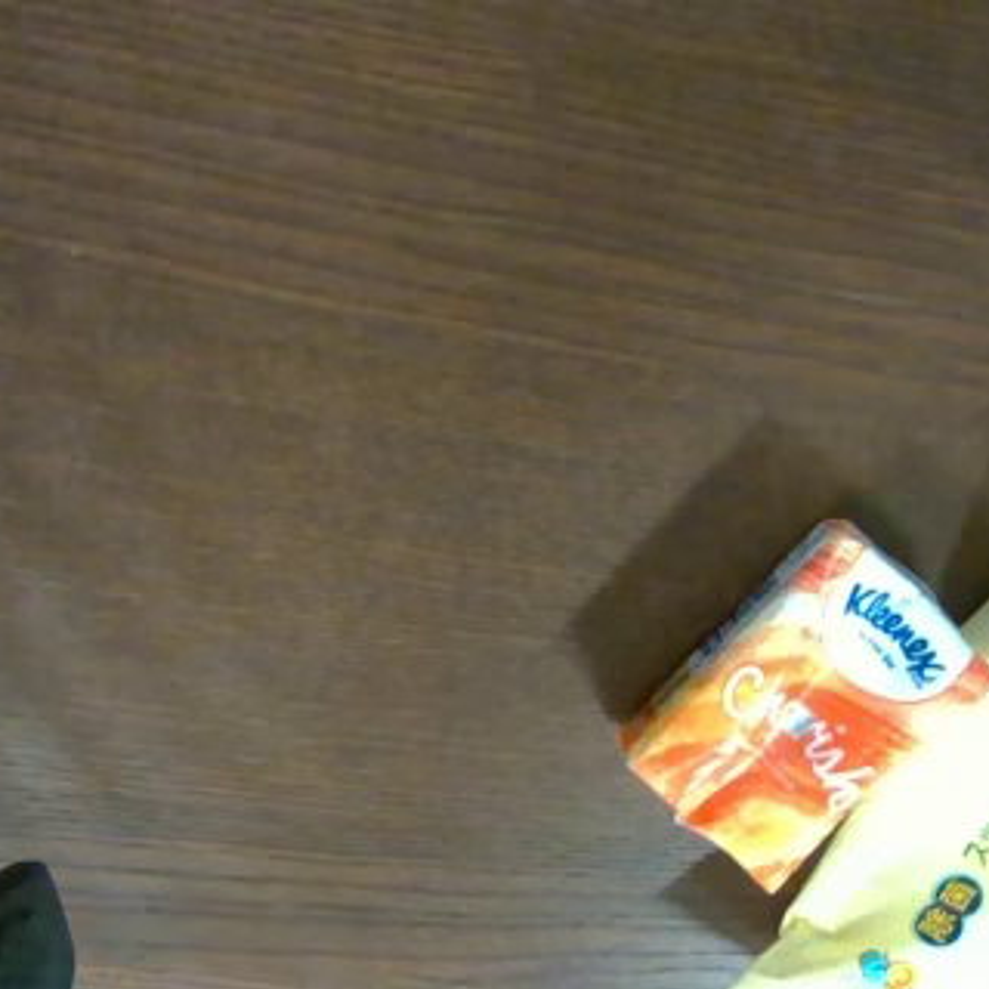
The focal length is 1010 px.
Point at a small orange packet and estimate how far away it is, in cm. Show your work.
Pixel: (774, 727)
Edges: (686, 824), (922, 588)
Size in the image = sqrt((922 - 686)^2 + (824 - 588)^2) = 334 px
Physical size ≈ 7.6 cm
Depth = focal length * physical size / size in the image = 1010 * 7.6 / 334 = 23.0 cm
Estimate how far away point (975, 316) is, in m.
0.242
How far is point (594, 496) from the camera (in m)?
0.246
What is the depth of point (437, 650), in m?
0.252
